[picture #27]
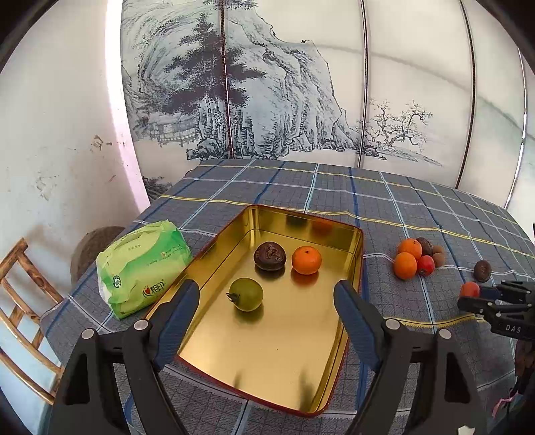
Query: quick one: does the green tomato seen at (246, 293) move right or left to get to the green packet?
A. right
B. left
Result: B
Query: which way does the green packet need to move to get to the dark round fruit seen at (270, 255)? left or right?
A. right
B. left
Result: A
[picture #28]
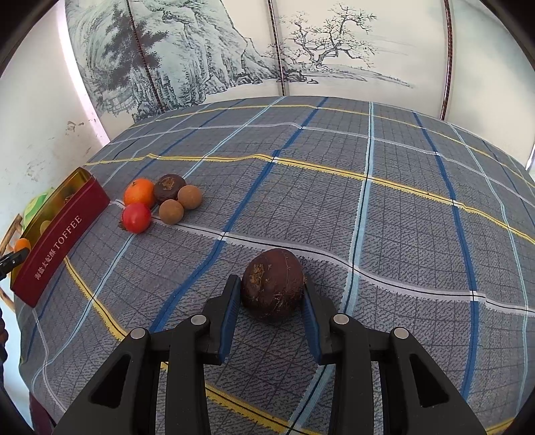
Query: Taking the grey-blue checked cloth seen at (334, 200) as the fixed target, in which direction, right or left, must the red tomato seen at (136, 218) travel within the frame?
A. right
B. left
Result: A
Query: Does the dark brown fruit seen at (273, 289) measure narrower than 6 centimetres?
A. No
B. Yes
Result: B
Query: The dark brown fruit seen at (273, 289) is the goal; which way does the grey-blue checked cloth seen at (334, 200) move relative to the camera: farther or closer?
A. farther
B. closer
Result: B
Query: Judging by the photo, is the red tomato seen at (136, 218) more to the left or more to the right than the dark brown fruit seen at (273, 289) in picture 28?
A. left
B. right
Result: A
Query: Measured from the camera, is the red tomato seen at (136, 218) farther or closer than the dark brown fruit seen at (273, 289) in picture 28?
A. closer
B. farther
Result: B
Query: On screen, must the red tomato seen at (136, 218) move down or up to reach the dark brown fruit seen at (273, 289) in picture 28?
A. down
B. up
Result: A
